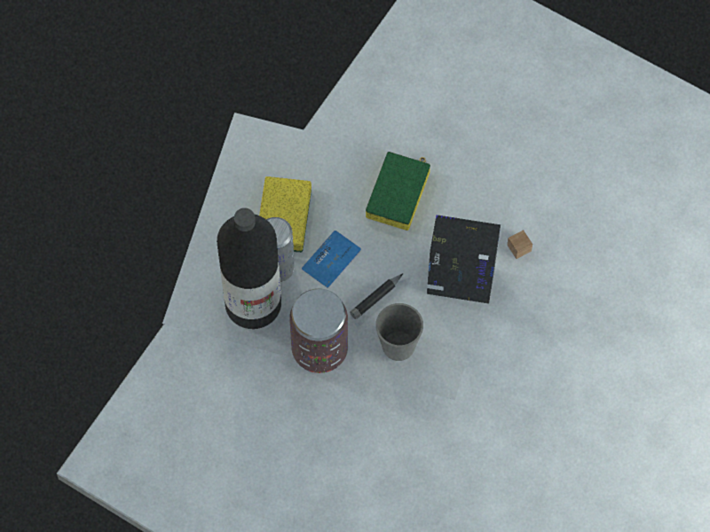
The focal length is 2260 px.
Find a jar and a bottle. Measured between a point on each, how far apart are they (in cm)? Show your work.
Jar: at (319, 331), depth ~ 334.7 cm
Bottle: at (249, 269), depth ~ 329.7 cm
Offset across the image ~ 13.5 cm
Depth offset = 334.7 - 329.7 = 5.0 cm
Straight-line distance = sqrt(offset across the image**2 + depth offset**2) = sqrt(13.5**2 + 5.0**2) = 14.4 cm
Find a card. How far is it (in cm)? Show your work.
Pixel: (331, 259)
Opposite edges: (314, 277), (347, 239)
Size in the image = sqrt((347 - 314)**2 + (277 - 239)**2) = 50 px
True size ~ 8.2 cm
Depth = focal length * true size / size in the image = 2260 * 8.2 / 50 = 370.6 cm
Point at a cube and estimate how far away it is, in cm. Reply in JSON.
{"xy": [519, 244], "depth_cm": 352.9}
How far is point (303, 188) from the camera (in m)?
3.57
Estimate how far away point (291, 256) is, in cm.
347.6
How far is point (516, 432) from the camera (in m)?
3.43
